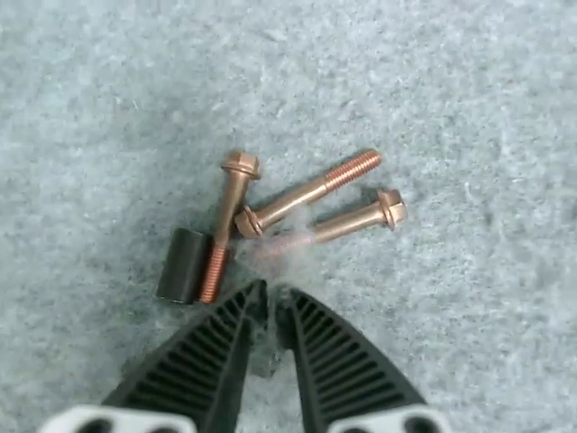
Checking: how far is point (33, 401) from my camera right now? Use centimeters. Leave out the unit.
19.8
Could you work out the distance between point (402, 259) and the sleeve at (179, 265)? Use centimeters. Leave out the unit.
10.3
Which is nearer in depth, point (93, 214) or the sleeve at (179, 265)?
sleeve at (179, 265)
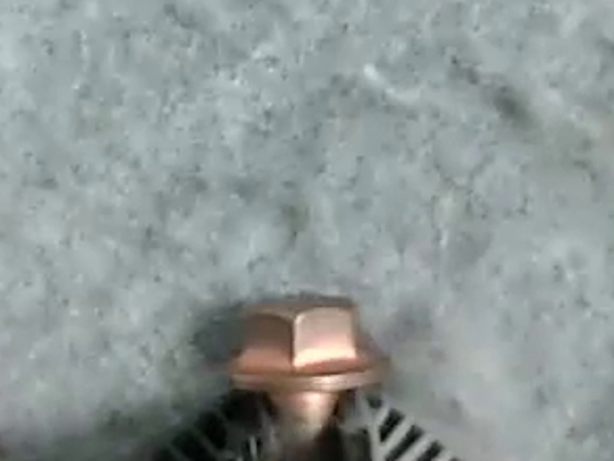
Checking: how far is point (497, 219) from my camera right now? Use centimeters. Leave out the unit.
10.5
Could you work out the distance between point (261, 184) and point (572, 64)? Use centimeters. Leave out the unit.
3.7
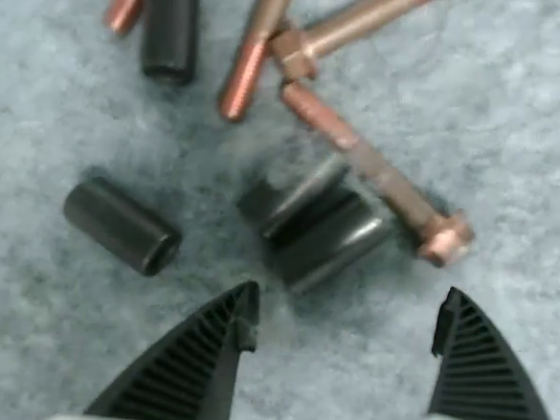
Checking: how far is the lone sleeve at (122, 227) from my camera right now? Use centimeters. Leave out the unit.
13.5
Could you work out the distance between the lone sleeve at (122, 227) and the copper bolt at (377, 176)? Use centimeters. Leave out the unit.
8.2
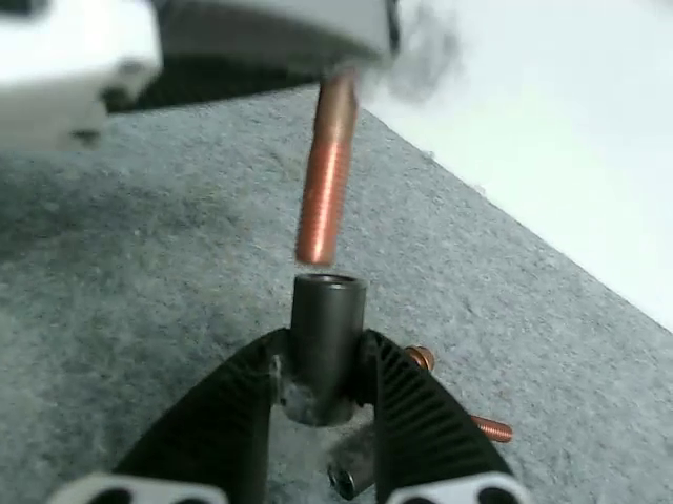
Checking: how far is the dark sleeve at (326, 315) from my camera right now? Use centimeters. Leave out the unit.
11.8
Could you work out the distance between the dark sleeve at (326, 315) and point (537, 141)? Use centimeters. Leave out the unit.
39.2
